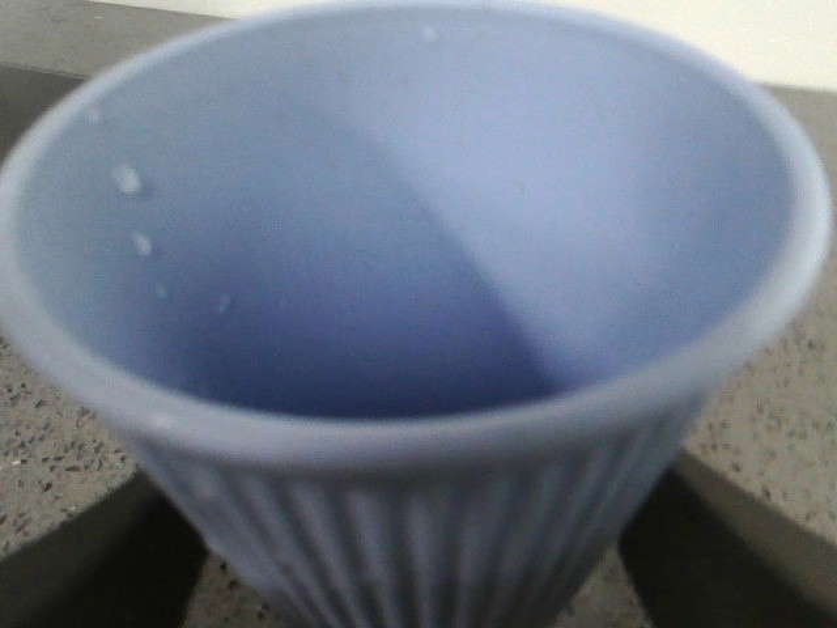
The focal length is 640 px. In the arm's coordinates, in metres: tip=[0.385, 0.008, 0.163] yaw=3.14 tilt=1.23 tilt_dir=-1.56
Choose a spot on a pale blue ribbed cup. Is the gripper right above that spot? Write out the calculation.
Pale blue ribbed cup: pixel (406, 278)
Where the gripper would land: (427, 474)
Gap right in the image ≈ -0.002 m
Gap up in the image ≈ 0.028 m
Image right, in the arm's axes = (cos(yaw), sin(yaw)) = (cos(3.14), sin(3.14)) = (-1.000, 0.002)
Image up, in the arm's axes = (-sin(yaw), cos(yaw)) = (-0.002, -1.000)
Move = gap right * image right + gap up * image up = -0.002 * (-1.000, 0.002) + 0.028 * (-0.002, -1.000) = (0.002, -0.028) m
New position = tip + move = (0.385, 0.008) + (0.002, -0.028) = (0.387, -0.020) m
Length of the move = sqrt(0.002^2 + (-0.028)^2) = 0.028 m
Lined up (within 0.02 m)? 0.028 >= 0.02, so no
